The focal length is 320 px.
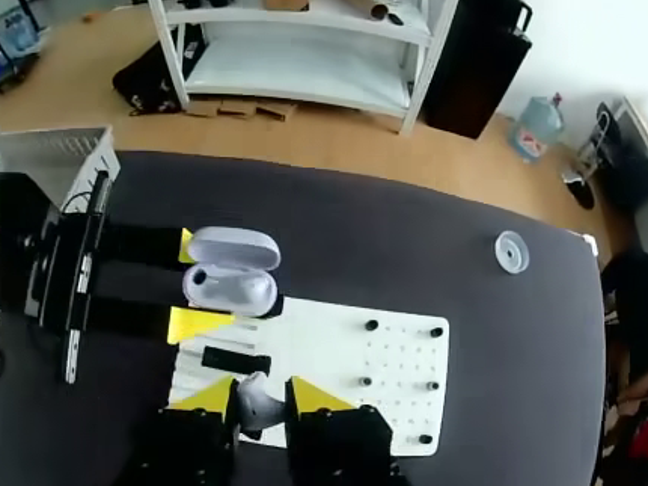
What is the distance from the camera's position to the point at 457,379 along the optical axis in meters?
0.330

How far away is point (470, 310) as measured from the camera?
0.372m

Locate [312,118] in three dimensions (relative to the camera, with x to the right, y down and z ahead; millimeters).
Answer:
(-40, -622, 1514)

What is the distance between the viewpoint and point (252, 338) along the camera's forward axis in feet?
1.035

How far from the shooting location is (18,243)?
104 millimetres

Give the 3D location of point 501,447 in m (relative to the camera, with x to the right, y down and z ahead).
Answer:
(0.240, 0.247, 0.298)

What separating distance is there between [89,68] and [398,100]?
7.067 feet

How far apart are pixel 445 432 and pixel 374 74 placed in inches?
64.66

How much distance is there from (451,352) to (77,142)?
591mm

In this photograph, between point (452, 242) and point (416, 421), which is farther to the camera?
point (452, 242)

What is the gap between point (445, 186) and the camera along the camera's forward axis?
1438mm

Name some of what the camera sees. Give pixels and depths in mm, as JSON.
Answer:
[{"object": "earbud", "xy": [256, 406], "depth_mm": 92}]

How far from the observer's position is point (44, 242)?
130mm

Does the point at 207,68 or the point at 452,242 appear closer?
the point at 452,242

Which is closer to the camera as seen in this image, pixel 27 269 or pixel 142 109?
pixel 27 269

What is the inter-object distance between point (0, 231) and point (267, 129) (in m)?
1.468

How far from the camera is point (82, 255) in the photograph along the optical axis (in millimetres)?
144

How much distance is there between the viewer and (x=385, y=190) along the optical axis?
43.0 centimetres
